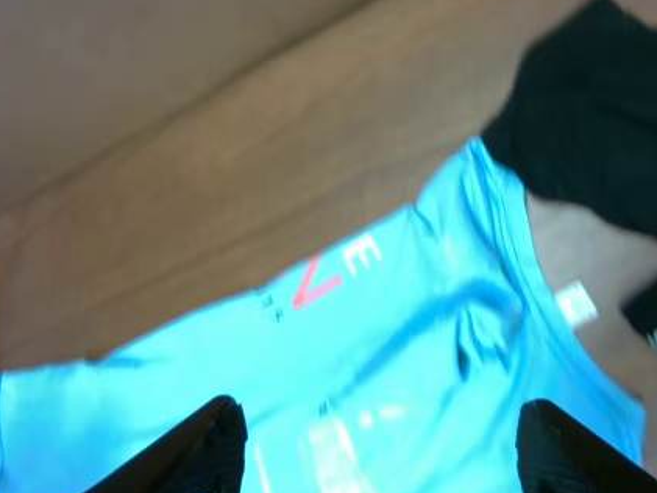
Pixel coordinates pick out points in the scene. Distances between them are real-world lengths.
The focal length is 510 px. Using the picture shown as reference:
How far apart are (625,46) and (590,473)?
1.290ft

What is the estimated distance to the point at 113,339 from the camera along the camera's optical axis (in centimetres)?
58.7

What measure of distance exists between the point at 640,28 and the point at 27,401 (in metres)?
0.74

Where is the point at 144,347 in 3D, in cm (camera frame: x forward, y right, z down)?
(56.7, -19.6, 10.8)

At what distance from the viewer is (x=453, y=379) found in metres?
0.42

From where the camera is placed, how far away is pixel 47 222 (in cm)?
65.2

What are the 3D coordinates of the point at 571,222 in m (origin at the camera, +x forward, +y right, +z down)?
(0.388, 0.196, -0.019)

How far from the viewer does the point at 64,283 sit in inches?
24.74

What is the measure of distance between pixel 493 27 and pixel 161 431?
20.19 inches

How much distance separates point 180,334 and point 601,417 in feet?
1.33

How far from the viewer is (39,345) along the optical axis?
637 mm

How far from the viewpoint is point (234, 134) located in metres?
0.54

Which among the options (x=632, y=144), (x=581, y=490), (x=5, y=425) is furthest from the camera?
(x=5, y=425)

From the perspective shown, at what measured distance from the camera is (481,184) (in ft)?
1.38

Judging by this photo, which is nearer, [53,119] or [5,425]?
[53,119]

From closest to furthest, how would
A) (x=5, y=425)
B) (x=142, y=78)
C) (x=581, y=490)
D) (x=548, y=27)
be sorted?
(x=581, y=490)
(x=548, y=27)
(x=142, y=78)
(x=5, y=425)

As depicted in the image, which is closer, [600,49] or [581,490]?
[581,490]

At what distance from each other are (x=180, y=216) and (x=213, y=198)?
0.149ft

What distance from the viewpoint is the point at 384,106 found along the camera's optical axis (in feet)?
1.54

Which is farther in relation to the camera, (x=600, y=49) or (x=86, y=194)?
(x=86, y=194)

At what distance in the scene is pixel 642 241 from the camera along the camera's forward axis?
0.36 m

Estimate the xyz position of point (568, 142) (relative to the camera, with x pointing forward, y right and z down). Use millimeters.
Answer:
(367, 183, -79)

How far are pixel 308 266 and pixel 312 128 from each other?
0.443 ft
